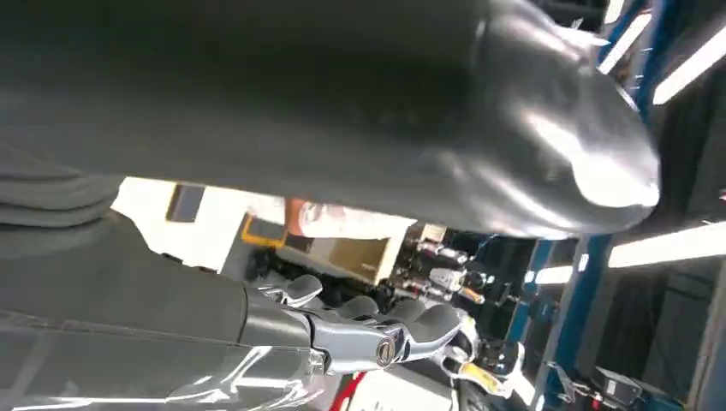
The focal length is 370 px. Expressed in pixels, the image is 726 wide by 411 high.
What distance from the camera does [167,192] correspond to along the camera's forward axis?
0.523m

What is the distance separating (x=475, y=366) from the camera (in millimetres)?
1865

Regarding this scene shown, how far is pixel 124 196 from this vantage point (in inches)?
18.05

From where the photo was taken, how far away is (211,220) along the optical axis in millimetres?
630

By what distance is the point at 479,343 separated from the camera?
1957 millimetres

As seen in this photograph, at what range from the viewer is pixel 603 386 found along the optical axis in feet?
5.906

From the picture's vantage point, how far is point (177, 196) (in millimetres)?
534

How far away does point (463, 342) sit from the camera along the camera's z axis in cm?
192.4

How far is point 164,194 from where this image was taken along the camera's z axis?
20.46 inches
